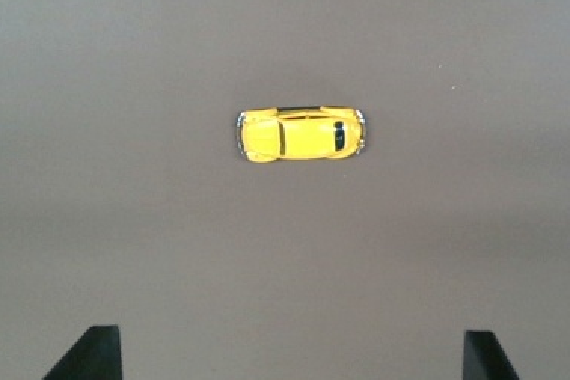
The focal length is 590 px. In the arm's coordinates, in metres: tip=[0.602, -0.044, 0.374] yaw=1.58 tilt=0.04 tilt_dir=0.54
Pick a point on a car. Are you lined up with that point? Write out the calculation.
Car: at (303, 136)
Where the gripper would land: (310, 141)
Error right in the image ≈ -0.006 m
Error up in the image ≈ 0.004 m
Image right, in the arm's axes = (cos(yaw), sin(yaw)) = (cos(1.58), sin(1.58)) = (-0.009, 1.000)
Image up, in the arm's axes = (-sin(yaw), cos(yaw)) = (-1.000, -0.009)
Move = error right × image right + error up × image up = -0.006 × (-0.009, 1.000) + 0.004 × (-1.000, -0.009) = (-0.004, -0.006) m
Target = tip + move = (0.602, -0.044) + (-0.004, -0.006) = (0.598, -0.050) m
Length of the move = √((-0.004)² + (-0.006)²) = 0.007 m
Lined up (within 0.02 m)? 0.007 < 0.02, so yes
